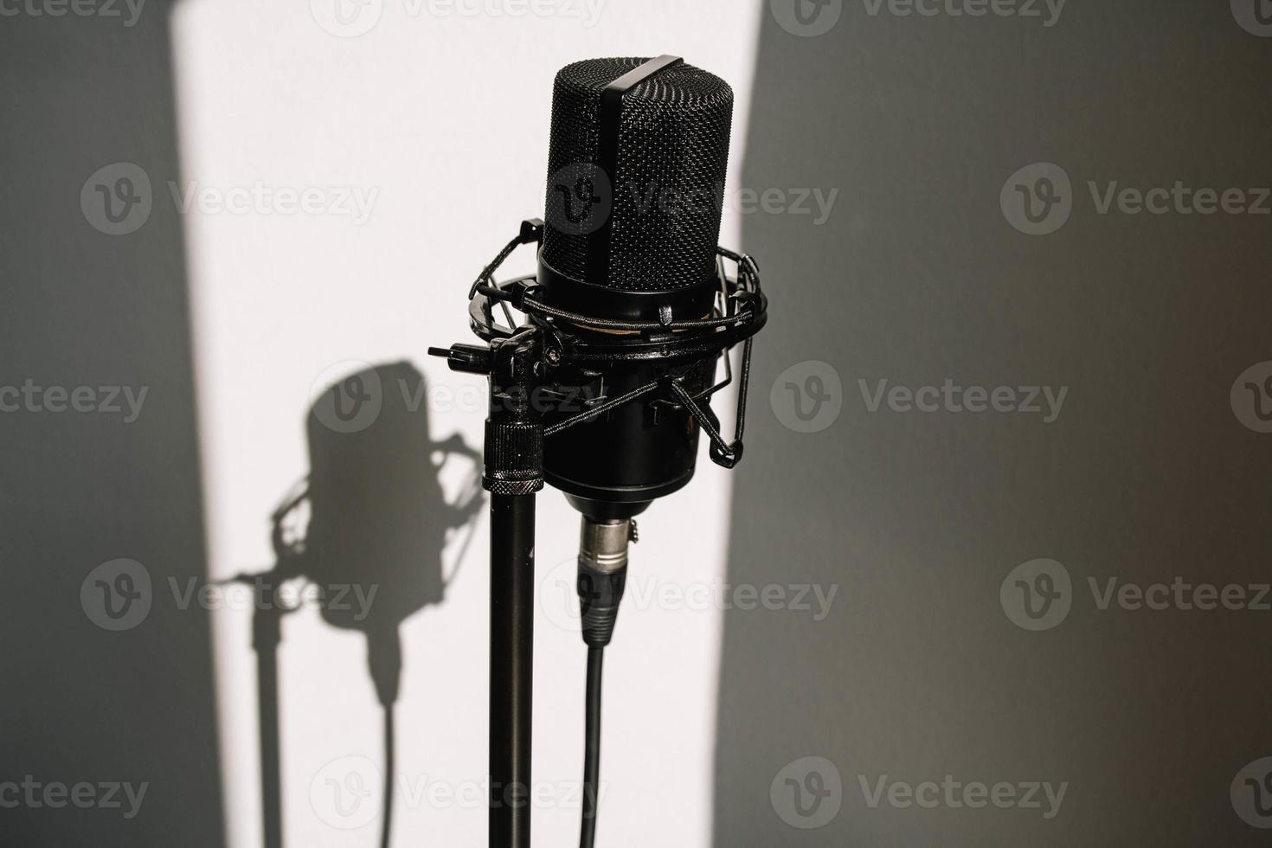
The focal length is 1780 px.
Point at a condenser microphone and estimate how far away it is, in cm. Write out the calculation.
Location: (633, 262)
Edges: (622, 517), (641, 60)
Size in pixels = √((641 - 622)² + (517 - 60)²) = 457 px
True size ≈ 16.5 cm
Depth = focal length × true size / size in pixels = 1780 × 16.5 / 457 = 64.3 cm
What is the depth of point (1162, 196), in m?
0.865
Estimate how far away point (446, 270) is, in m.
0.862
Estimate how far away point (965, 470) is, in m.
0.921
